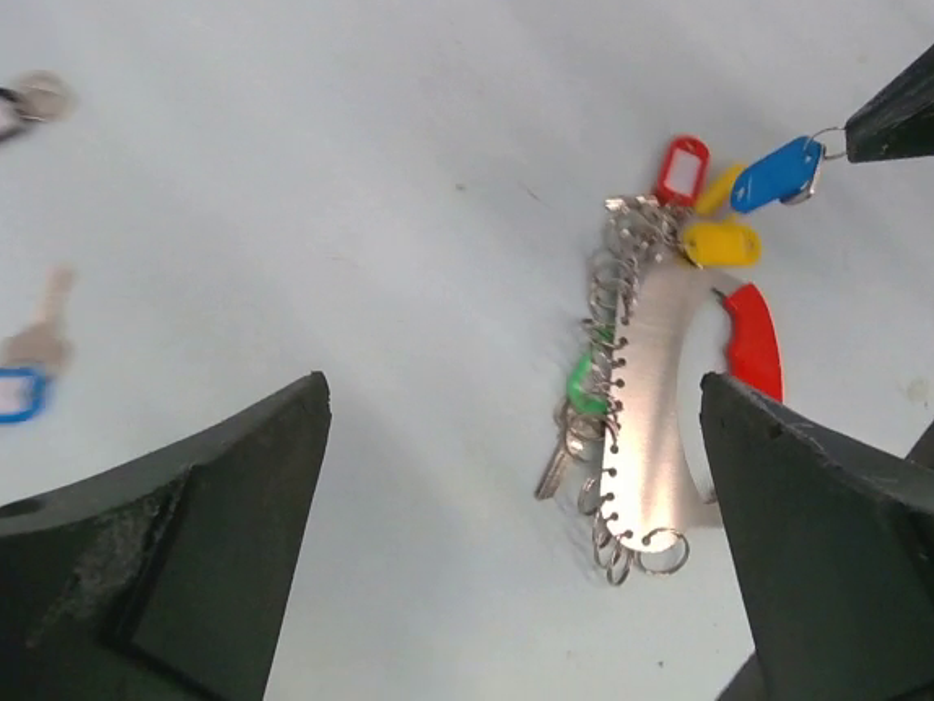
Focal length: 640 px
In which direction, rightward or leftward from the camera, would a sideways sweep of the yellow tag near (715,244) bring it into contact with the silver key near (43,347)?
Leftward.
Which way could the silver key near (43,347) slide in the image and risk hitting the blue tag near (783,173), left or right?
Right.
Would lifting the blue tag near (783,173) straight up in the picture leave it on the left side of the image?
No.
